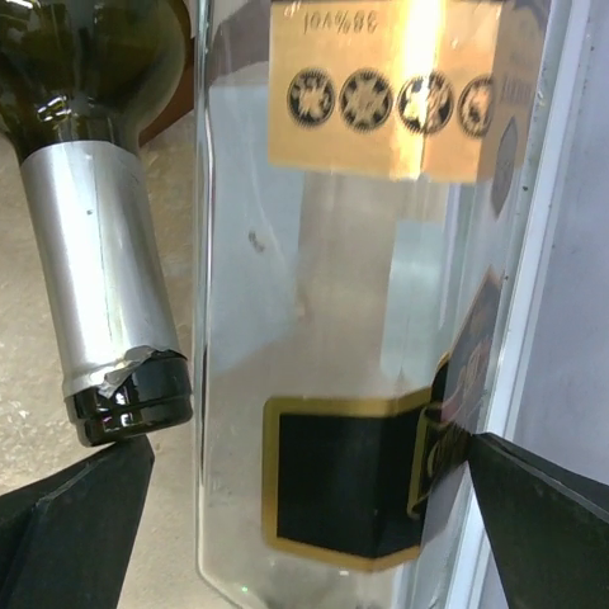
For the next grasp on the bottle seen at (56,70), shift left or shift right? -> left
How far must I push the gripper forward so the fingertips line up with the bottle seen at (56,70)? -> about 3.0 cm
